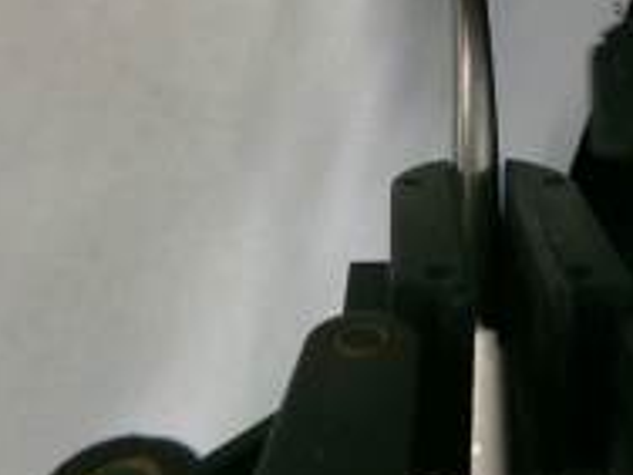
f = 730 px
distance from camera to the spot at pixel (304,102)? 6.0in.
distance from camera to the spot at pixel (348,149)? 6.1in.
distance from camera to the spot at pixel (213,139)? 5.9in.
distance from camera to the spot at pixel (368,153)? 6.1in.
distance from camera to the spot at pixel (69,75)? 5.8in.
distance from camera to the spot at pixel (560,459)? 2.6in.
